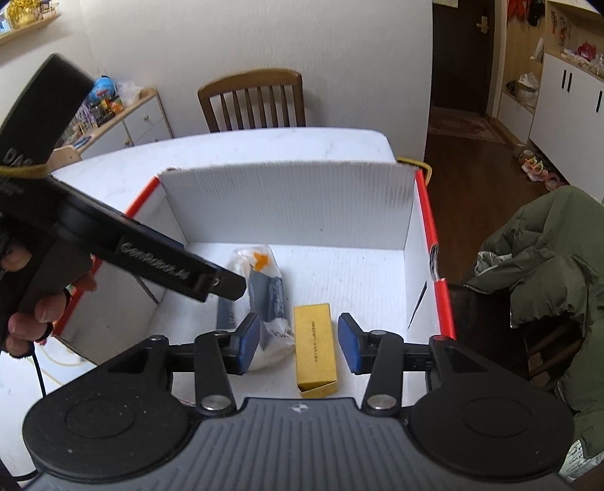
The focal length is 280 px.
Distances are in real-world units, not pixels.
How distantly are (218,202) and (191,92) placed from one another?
1161mm

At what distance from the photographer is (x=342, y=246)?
311 millimetres

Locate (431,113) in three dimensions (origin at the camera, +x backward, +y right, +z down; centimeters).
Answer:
(-221.6, 124.4, -129.7)

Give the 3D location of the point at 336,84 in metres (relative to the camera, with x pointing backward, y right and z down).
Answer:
(-1.041, 0.159, -0.710)

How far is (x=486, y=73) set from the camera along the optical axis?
1.875 m

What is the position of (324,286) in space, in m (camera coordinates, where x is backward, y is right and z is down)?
(-0.283, 0.026, 0.034)

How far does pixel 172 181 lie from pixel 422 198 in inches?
9.92

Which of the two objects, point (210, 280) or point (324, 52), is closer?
point (210, 280)

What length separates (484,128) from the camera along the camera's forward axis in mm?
2028

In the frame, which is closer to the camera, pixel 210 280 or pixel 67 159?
pixel 210 280

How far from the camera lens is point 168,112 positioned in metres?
1.203

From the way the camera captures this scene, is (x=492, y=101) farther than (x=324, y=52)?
Yes

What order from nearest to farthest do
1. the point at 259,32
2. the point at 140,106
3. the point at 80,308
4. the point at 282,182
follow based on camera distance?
1. the point at 80,308
2. the point at 282,182
3. the point at 259,32
4. the point at 140,106

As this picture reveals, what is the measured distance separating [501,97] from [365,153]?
2678mm

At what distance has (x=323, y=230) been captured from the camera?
0.302 m

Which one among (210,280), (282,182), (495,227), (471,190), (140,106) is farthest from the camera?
(471,190)

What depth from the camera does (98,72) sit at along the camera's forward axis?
0.975 m

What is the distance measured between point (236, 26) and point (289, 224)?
1097 mm

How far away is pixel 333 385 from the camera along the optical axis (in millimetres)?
192

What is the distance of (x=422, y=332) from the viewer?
6.94 inches

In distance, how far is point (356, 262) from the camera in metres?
0.298

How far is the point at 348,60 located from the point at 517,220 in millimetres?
904

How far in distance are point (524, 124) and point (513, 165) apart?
0.484 metres
